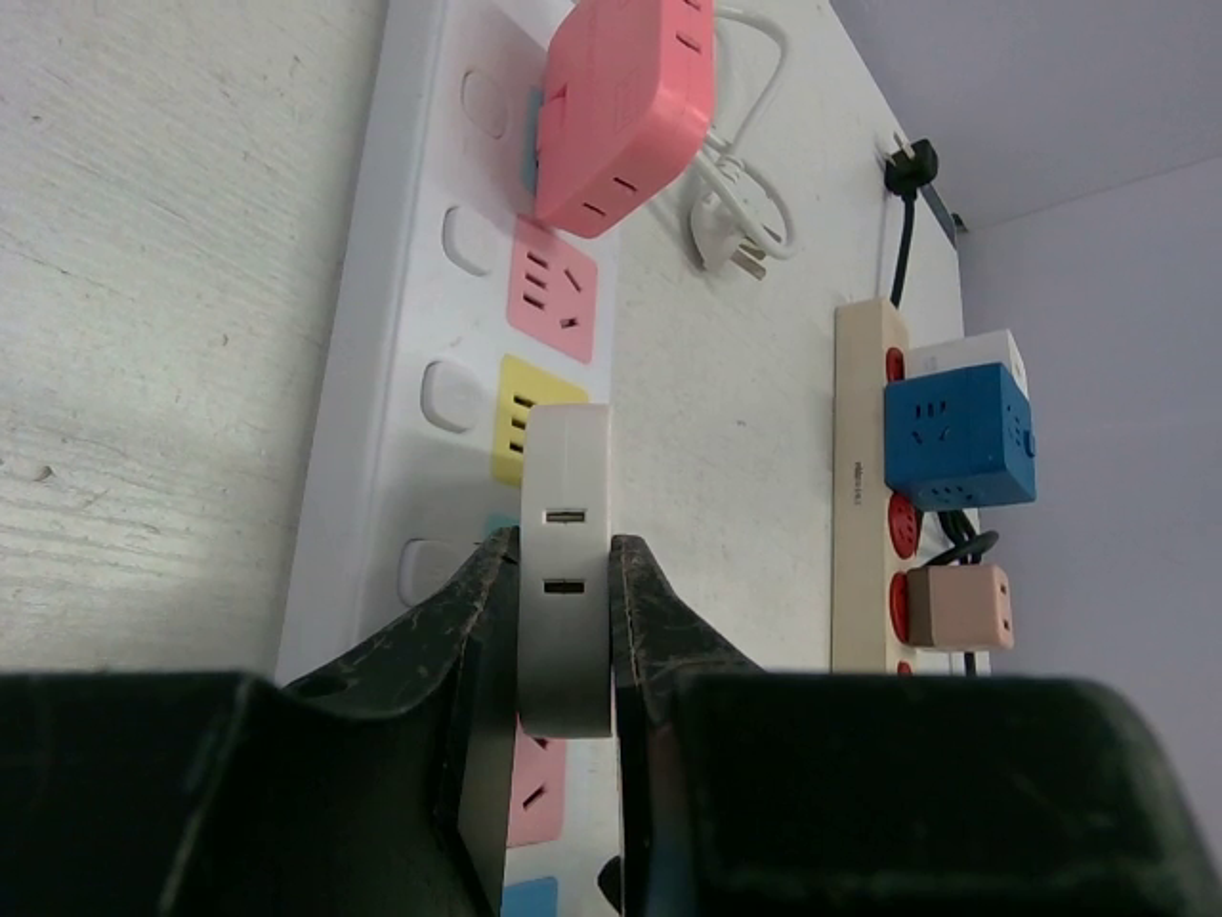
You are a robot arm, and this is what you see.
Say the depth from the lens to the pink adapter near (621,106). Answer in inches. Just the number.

6.8

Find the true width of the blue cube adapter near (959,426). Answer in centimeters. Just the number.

7.7

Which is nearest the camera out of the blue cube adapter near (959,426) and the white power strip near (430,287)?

white power strip

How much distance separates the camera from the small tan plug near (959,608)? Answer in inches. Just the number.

14.6

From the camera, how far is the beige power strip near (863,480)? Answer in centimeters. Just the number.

40.5

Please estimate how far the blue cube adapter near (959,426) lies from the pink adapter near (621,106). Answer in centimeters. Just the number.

27.6

